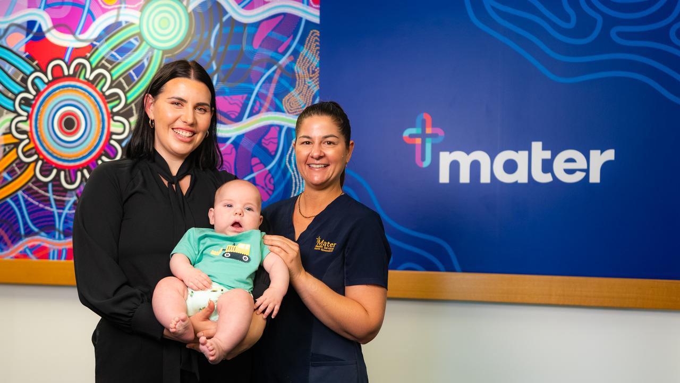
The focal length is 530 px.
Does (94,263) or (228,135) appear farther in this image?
(228,135)

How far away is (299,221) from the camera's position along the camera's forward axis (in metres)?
1.85

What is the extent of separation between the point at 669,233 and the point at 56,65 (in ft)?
10.9

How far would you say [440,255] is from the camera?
8.74 ft

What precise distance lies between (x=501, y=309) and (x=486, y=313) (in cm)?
7

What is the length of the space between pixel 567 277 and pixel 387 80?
4.30 feet

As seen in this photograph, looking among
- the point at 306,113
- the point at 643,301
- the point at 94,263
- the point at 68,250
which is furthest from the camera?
the point at 68,250

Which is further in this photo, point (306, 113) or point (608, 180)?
point (608, 180)

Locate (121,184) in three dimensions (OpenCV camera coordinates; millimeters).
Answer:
(-649, -21, 1585)

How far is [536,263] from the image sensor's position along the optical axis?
8.48 ft

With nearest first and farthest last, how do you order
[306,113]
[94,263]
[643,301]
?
[94,263] < [306,113] < [643,301]

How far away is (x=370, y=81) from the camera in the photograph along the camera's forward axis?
277 centimetres

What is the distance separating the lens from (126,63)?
9.78ft

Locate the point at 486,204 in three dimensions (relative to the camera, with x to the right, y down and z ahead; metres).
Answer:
(0.72, 0.06, 2.63)

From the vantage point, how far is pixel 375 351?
279 centimetres

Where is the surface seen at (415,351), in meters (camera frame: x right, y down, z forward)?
(0.39, 0.83, 2.74)

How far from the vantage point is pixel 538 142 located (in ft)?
8.51

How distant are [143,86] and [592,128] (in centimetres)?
236

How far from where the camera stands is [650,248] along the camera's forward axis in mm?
2500

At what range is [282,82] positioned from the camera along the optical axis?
2.85 m

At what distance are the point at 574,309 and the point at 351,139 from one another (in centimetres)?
139

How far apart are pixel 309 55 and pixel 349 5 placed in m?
0.33

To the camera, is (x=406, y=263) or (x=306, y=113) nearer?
(x=306, y=113)
